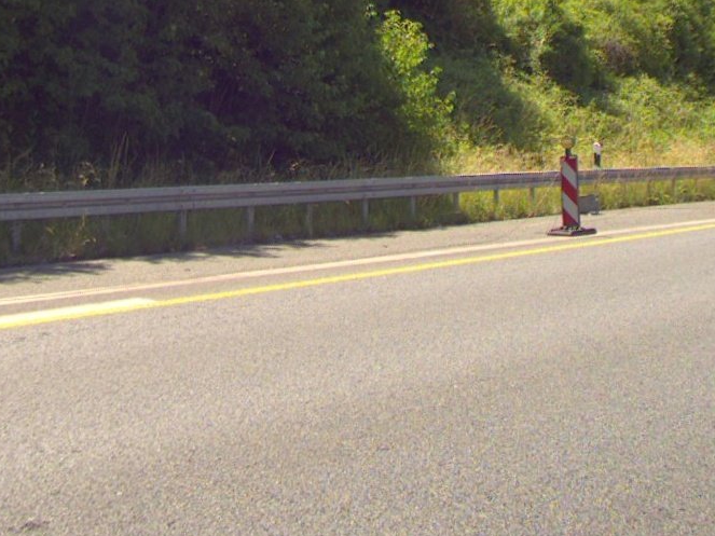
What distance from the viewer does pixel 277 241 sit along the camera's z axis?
15227mm

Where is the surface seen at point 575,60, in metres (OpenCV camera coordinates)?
(6.52, -6.07, 33.04)

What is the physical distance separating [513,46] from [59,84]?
18589 mm

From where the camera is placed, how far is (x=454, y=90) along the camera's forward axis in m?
27.6

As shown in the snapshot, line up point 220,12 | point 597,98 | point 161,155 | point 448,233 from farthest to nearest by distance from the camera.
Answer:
1. point 597,98
2. point 161,155
3. point 220,12
4. point 448,233

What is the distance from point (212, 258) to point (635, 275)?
473 centimetres

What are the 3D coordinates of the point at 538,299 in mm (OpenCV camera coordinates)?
(1586, 250, 9991)

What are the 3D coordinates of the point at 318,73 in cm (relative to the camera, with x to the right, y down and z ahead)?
(-70, -331, 1889)

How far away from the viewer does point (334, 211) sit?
1737 centimetres

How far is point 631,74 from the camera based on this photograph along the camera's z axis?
36.3 m

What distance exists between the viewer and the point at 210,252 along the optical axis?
43.5 feet

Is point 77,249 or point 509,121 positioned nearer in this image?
point 77,249

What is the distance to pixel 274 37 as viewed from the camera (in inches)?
745

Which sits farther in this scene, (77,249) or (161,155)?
(161,155)

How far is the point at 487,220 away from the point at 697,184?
32.7ft

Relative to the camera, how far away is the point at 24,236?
12.7 m

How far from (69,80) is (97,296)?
23.8 ft

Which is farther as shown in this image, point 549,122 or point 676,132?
point 676,132

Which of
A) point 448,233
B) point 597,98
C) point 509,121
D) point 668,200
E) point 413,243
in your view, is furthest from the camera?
point 597,98

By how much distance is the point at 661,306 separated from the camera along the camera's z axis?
9.84m

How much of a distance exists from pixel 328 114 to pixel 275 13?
2.49 meters

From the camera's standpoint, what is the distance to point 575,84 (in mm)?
32366

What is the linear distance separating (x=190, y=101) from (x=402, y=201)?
4163 mm
